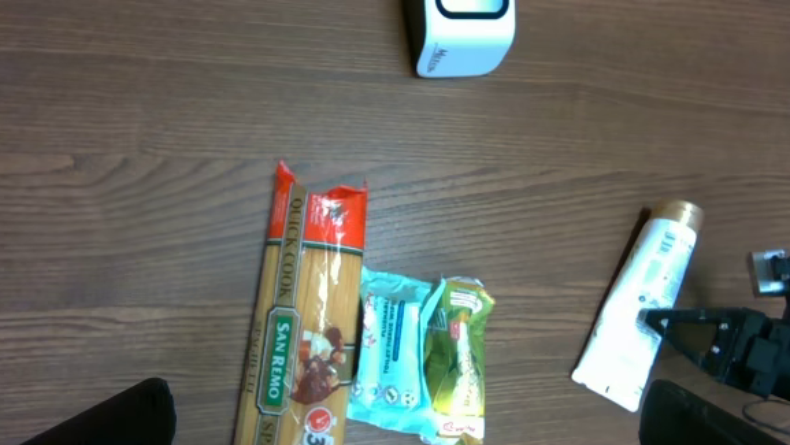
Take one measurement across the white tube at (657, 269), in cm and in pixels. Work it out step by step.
Real size ≈ 21.7 cm
Edge pixels: (603, 394), (688, 202)
Size in the image = √((688 − 603)² + (394 − 202)²) = 210 px
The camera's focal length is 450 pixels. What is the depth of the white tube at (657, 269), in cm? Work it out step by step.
Distance from the camera = focal length × real size ÷ size in the image = 450 × 21.7 ÷ 210 = 46.5 cm
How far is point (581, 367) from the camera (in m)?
0.436
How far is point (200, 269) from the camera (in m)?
0.365
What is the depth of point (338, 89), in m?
0.422
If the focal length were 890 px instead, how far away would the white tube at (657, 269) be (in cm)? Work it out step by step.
Distance from the camera = focal length × real size ÷ size in the image = 890 × 21.7 ÷ 210 = 92.0 cm
